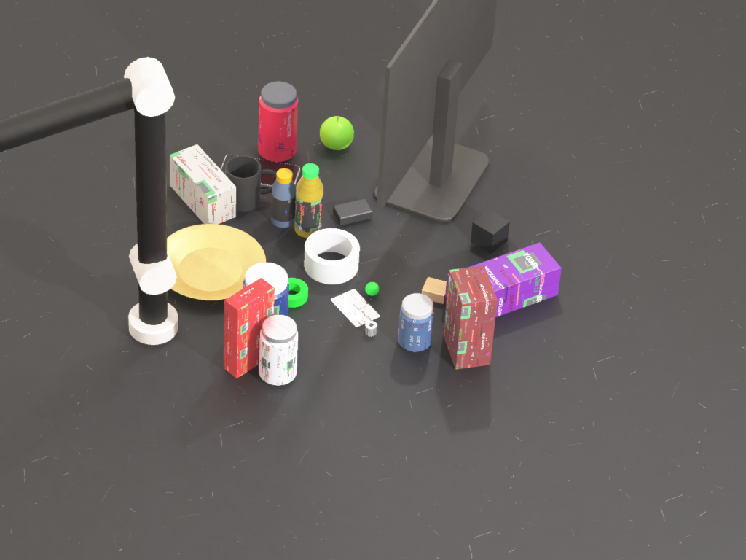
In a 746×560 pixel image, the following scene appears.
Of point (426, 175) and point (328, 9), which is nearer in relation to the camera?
point (426, 175)

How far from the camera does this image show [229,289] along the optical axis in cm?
496.7

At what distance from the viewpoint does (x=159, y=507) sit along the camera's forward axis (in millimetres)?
4583

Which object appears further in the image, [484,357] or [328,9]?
[328,9]

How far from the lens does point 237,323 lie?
471.8 centimetres

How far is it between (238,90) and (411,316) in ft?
2.646

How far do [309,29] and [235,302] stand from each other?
1017 mm

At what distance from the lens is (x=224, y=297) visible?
4.928m

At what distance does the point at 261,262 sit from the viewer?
5006 millimetres

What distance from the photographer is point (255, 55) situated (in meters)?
5.480

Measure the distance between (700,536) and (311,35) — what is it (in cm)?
150.1

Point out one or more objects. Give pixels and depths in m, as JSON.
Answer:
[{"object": "gear", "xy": [370, 328], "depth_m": 4.895}]

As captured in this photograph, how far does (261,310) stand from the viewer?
4749 mm

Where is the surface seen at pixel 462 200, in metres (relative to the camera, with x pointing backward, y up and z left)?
(-5.176, 0.154, -0.172)

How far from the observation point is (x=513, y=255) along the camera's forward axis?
4.980m

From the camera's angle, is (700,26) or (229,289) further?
(700,26)

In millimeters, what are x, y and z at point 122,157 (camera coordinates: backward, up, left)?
(-5233, 240, 489)

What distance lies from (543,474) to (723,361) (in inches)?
17.87
